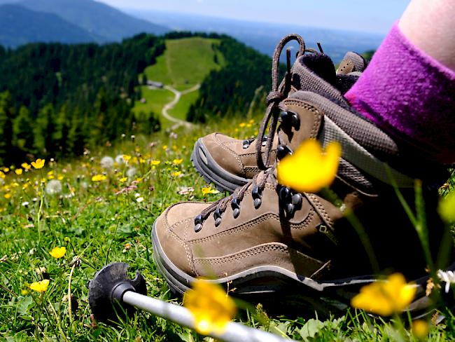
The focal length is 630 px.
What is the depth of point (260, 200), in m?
0.612
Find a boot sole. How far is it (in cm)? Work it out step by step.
Pixel: (288, 289)
Endpoints: (158, 270), (433, 305)
Size in pixels = √((433 − 158)² + (305 − 270)²) = 277 px
True size ≈ 26.6 cm
Distance = focal length × true size ÷ size in pixels = 630 × 26.6 ÷ 277 = 60.5 cm
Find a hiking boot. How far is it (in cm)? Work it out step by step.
Pixel: (305, 223)
Endpoints: (156, 263), (433, 186)
Size in pixels = √((433 − 156)² + (263 − 186)²) = 288 px
True size ≈ 26.3 cm
Distance = focal length × true size ÷ size in pixels = 630 × 26.3 ÷ 288 = 57.5 cm
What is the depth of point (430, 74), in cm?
49.6
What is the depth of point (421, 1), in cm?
50.3
